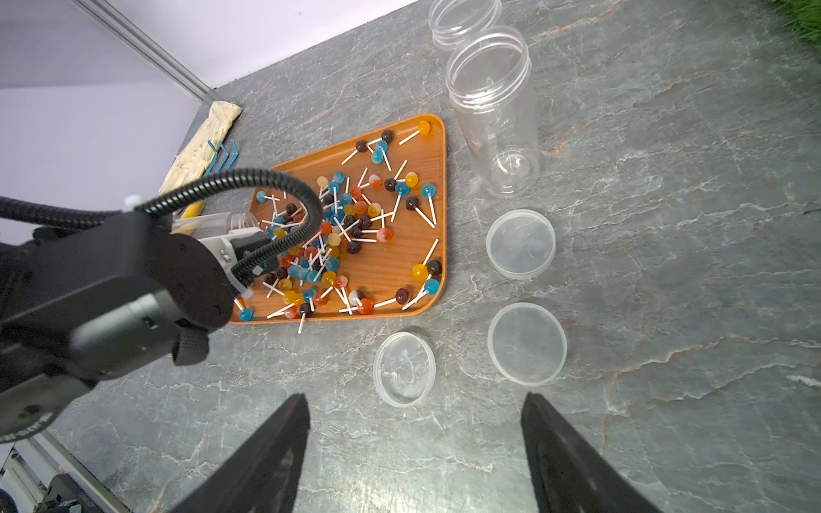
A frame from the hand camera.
[request] Where does the orange tray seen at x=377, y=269 sit, left or right, with respect to the gripper?
(A) left
(B) right
[reply] (A) left
[request] Is the orange tray beyond where the jaws end up after a 40cm advance along their pointing direction?
(A) Yes
(B) No
[reply] (B) No
